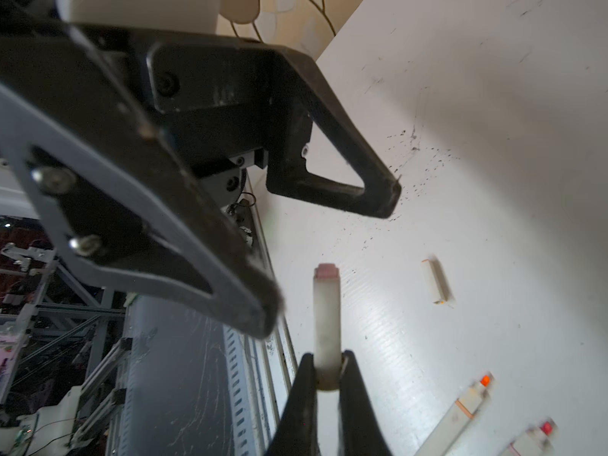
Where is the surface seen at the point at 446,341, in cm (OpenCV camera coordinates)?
(12.5, 9.3, 21.4)

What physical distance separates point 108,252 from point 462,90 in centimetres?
34.0

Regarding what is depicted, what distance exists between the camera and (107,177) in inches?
2.37

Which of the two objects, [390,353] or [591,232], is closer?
[591,232]

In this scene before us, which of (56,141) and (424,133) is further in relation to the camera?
(424,133)

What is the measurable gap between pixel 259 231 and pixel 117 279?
382 millimetres

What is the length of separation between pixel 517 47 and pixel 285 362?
0.429 meters

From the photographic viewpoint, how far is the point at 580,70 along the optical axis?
198mm

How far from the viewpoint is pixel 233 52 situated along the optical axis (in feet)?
0.336

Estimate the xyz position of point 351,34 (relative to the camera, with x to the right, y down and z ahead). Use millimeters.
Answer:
(89, -336, 459)

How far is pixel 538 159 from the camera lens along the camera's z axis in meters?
0.202

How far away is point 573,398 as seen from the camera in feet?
0.503

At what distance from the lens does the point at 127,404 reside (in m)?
0.604

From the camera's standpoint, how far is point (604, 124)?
0.583 ft

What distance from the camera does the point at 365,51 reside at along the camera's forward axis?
16.31 inches

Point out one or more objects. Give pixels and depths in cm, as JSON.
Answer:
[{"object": "pale grey cap", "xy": [325, 315], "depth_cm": 8.2}]

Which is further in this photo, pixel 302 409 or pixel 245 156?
pixel 245 156

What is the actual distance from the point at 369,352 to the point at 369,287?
62 millimetres
